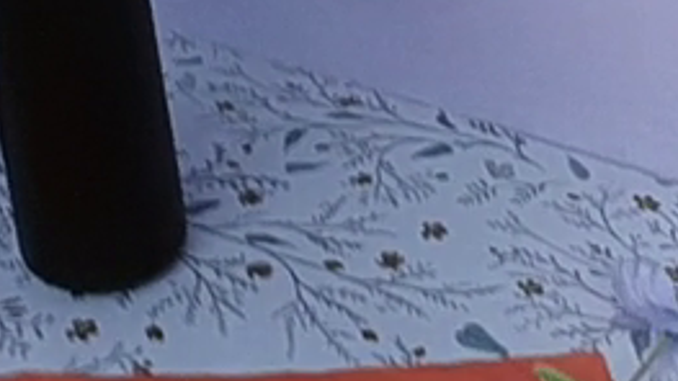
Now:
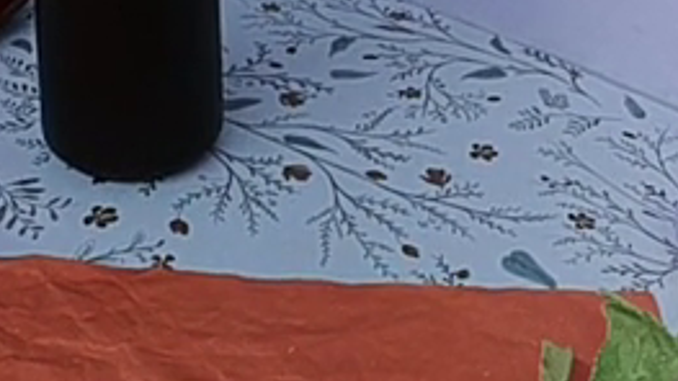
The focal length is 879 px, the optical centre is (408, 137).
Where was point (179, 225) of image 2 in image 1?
[154, 331]
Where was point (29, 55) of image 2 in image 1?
[1, 177]
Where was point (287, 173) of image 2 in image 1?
[250, 271]
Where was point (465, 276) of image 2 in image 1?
[421, 354]
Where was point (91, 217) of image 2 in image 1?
[72, 330]
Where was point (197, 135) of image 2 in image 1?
[163, 243]
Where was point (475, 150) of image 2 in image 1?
[426, 229]
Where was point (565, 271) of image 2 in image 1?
[517, 339]
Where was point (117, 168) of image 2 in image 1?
[92, 281]
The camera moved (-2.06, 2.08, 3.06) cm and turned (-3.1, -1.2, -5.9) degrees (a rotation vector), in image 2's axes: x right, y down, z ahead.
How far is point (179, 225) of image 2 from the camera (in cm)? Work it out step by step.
Same point in image 1: (154, 331)
Lens distortion: too large to triangulate
Depth by eye ≈ 40.8 cm
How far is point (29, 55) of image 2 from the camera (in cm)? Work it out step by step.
Same point in image 1: (1, 177)
Lens distortion: too large to triangulate
Depth by eye ≈ 52.3 cm
